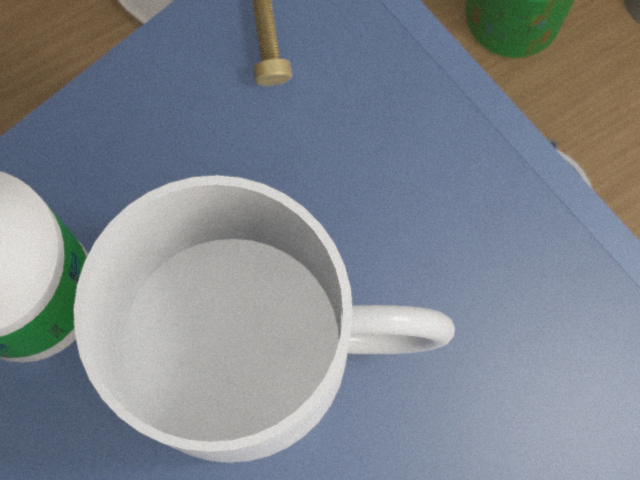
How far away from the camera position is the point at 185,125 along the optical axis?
0.544 metres

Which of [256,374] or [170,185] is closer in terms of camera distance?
[170,185]

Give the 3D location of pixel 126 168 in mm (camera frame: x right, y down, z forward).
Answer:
(-77, -29, 541)

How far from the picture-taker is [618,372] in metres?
0.525

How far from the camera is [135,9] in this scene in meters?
1.018

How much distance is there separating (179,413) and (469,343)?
0.377 ft

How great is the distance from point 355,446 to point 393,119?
0.430ft

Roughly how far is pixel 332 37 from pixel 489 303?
4.93 inches

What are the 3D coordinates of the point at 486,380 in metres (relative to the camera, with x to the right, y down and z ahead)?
(0.064, 0.054, 0.524)

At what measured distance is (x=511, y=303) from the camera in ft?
1.739

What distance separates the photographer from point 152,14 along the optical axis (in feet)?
3.340

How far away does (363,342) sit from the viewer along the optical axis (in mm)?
500

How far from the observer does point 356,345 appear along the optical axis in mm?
500

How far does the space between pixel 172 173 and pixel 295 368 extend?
93 mm

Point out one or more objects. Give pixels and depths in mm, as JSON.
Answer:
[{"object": "bolt", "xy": [269, 48], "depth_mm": 539}]

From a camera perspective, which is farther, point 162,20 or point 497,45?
point 497,45

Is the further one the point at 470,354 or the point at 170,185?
the point at 470,354

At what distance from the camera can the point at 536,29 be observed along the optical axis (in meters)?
0.960
